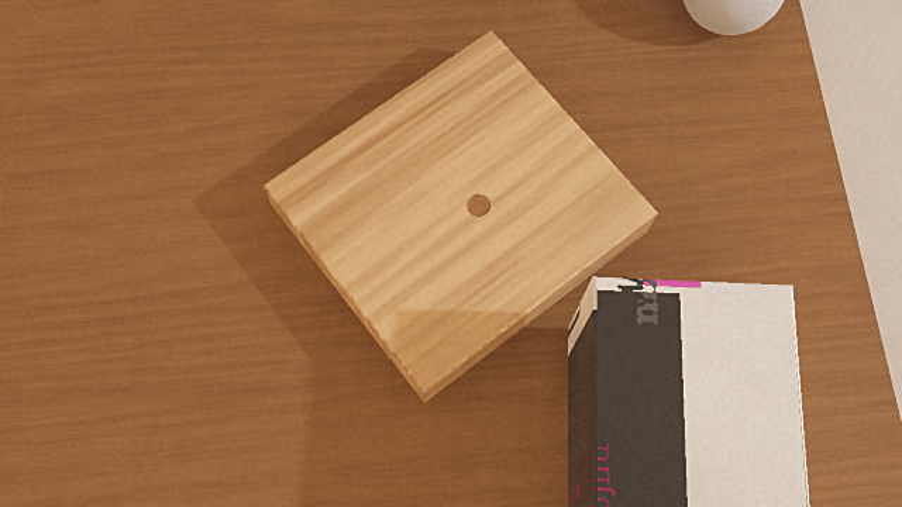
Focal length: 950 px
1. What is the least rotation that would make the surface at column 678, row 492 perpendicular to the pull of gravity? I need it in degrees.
around 0°
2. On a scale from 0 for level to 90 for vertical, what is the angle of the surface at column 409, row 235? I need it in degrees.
around 0°
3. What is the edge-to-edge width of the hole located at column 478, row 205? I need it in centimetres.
around 0.7 cm
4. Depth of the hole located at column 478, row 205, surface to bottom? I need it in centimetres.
around 0.4 cm
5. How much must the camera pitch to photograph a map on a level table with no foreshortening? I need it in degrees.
around 19°
